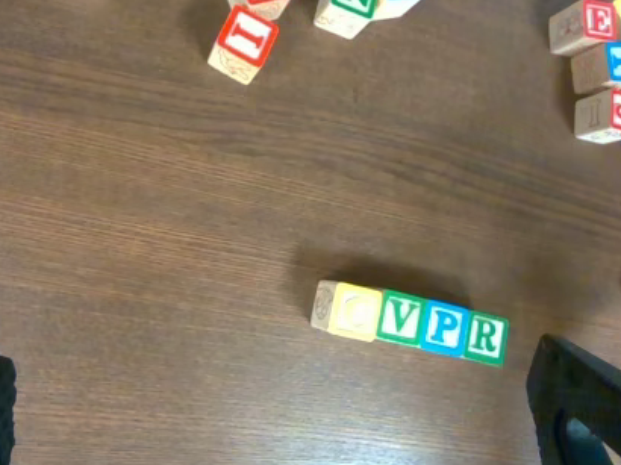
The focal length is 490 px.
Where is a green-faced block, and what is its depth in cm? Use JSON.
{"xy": [402, 311], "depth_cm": 29.5}
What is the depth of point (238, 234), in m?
0.307
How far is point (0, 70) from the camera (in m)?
0.283
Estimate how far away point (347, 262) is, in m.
0.323
